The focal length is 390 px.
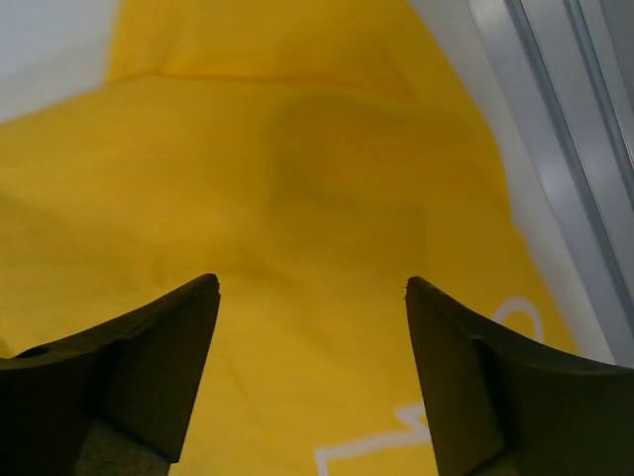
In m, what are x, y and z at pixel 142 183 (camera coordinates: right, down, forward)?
(-0.096, -0.027, 0.202)

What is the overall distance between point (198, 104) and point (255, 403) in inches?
7.07

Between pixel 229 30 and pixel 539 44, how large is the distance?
16.8cm

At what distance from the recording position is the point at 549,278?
0.261 metres

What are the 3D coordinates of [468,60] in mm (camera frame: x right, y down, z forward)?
(78, -95, 211)

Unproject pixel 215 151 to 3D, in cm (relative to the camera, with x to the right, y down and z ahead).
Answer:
(-5.7, -4.3, 20.0)

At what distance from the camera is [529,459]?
0.064m

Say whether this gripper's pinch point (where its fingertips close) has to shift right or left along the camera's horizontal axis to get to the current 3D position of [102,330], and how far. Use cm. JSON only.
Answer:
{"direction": "left", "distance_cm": 4.7}

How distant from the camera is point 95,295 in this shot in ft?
0.703

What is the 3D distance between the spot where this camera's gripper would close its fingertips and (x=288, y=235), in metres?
0.074

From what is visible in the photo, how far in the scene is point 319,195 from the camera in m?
0.214

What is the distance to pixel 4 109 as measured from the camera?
0.658 feet

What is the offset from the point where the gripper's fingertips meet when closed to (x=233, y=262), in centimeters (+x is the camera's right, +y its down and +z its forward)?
(-4.7, -0.4, 7.1)

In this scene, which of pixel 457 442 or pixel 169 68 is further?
pixel 169 68

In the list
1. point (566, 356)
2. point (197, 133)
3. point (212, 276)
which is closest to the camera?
point (566, 356)

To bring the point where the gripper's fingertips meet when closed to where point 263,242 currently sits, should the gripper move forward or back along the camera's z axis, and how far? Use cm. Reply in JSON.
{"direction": "forward", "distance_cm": 7.0}

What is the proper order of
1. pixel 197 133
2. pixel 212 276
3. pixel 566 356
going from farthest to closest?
pixel 197 133 > pixel 212 276 > pixel 566 356

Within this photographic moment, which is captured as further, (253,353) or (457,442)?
(253,353)

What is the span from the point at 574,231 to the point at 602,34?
11.6cm

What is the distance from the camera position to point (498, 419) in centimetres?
6.9

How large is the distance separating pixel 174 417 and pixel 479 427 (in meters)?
0.080

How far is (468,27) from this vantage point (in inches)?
8.13

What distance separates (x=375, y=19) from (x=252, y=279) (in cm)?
15.2

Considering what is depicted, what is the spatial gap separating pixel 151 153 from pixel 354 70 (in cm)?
11.2

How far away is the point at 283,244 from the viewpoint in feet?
0.723

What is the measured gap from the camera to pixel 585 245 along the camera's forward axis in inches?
10.06
